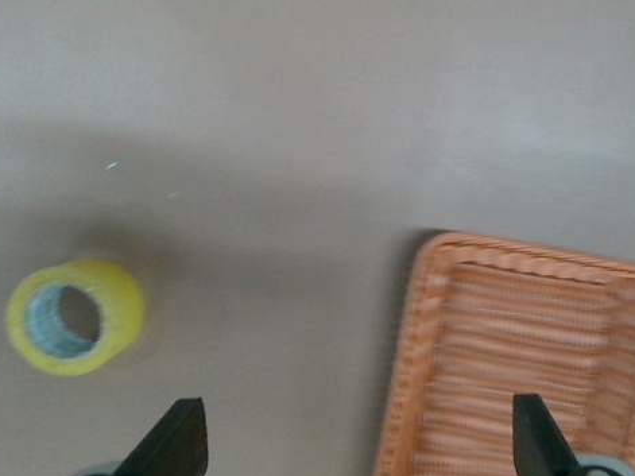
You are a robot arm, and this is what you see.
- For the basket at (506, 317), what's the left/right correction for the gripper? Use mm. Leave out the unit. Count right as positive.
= 128
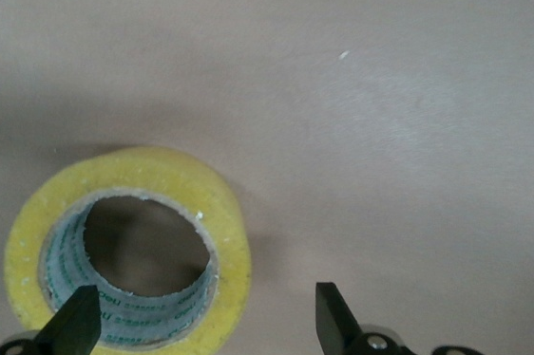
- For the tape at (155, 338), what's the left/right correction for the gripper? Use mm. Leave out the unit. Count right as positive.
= -27
